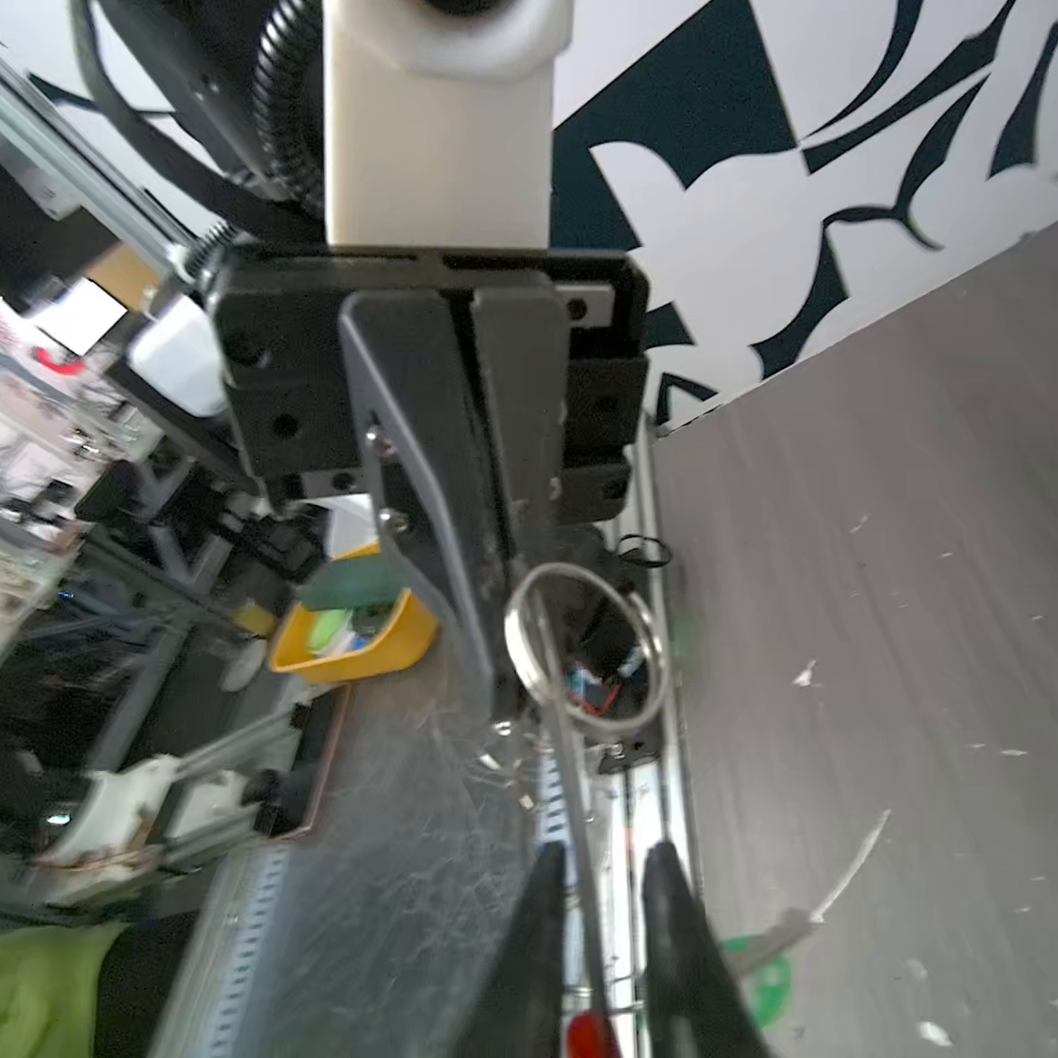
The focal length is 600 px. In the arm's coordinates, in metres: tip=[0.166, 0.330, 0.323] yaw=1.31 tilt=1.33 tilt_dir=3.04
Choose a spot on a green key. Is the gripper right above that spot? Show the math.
Green key: pixel (770, 979)
Going straight down, the gripper lands at: (600, 870)
Gap right in the image ≈ -0.082 m, after correcting for the viewing angle (in raw pixels, the point is right of the landing spot)
Gap up in the image ≈ 0.047 m, after correcting for the viewing angle (in raw pixels, the point is below the landing spot)
Image right, in the arm's axes = (cos(yaw), sin(yaw)) = (cos(1.31), sin(1.31)) = (0.258, 0.966)
Image up, in the arm's axes = (-sin(yaw), cos(yaw)) = (-0.966, 0.258)
Move = gap right * image right + gap up * image up = -0.082 * (0.258, 0.966) + 0.047 * (-0.966, 0.258) = (-0.067, -0.067) m
Goal = tip + move = (0.166, 0.330) + (-0.067, -0.067) = (0.099, 0.263) m
Length of the move = sqrt((-0.067)^2 + (-0.067)^2) = 0.095 m
Lined up (within 0.02 m)? 0.095 >= 0.02, so no
